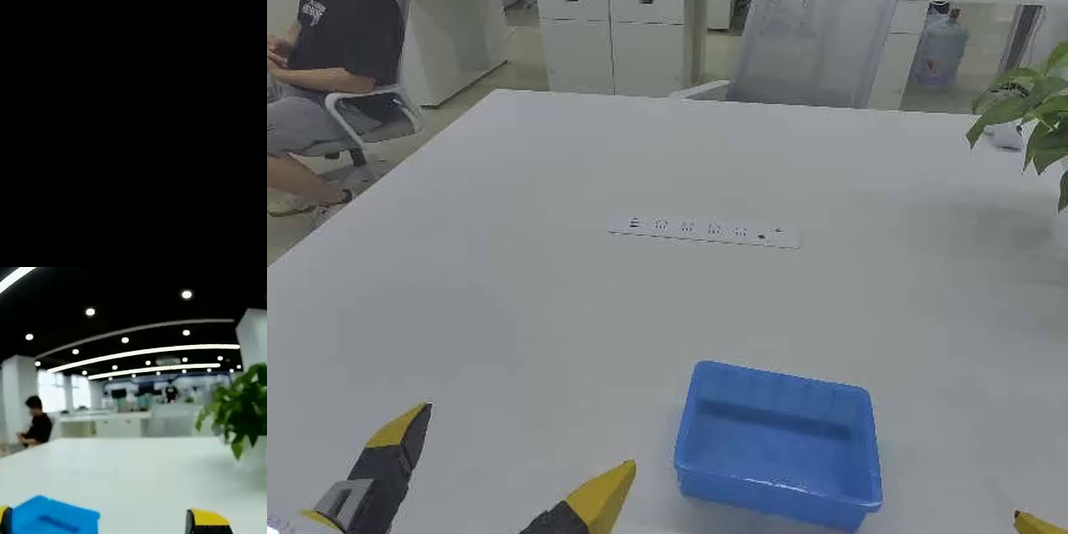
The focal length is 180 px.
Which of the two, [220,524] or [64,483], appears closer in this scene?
[220,524]

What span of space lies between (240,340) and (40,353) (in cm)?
440.1

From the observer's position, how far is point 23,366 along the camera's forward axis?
3432mm

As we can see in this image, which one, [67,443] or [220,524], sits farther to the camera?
[67,443]

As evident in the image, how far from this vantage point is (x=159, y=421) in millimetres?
1678

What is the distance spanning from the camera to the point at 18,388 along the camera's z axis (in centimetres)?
328.7

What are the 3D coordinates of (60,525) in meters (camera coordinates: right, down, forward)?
(-0.138, 0.252, 0.278)

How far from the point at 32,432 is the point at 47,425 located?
0.198 m

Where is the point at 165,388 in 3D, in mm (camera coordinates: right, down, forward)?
(910, -340, 5009)

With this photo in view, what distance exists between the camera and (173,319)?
3.452 meters

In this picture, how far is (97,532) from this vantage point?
0.252 metres

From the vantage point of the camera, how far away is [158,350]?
462.0 cm

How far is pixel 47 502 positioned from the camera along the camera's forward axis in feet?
0.997

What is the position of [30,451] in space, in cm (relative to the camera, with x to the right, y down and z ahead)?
(-60.4, 29.4, 90.3)

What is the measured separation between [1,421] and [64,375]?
7.458 feet

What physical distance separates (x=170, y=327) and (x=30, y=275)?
120.17 inches

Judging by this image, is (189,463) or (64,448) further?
(64,448)

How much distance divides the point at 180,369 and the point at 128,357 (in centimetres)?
149.9

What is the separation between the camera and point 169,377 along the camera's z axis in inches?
198.25

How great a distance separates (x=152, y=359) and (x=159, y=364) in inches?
9.71

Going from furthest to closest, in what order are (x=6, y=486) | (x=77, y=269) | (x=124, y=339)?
(x=124, y=339) > (x=77, y=269) > (x=6, y=486)

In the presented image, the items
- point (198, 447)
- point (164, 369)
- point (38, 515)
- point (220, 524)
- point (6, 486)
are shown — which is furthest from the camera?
point (164, 369)

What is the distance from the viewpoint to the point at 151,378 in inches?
202.38
